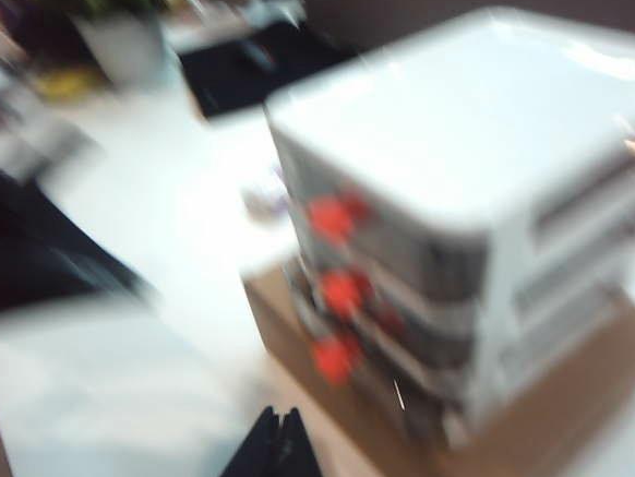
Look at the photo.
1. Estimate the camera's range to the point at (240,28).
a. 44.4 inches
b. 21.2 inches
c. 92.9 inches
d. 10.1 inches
a
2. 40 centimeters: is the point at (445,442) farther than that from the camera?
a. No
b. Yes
a
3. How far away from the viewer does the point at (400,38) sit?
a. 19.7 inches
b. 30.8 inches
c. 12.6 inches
b
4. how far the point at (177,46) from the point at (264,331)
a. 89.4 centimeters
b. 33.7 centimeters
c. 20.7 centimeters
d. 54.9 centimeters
a
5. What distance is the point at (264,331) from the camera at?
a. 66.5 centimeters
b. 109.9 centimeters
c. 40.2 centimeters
c
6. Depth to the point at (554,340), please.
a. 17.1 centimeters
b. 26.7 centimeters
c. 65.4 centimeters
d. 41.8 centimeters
b
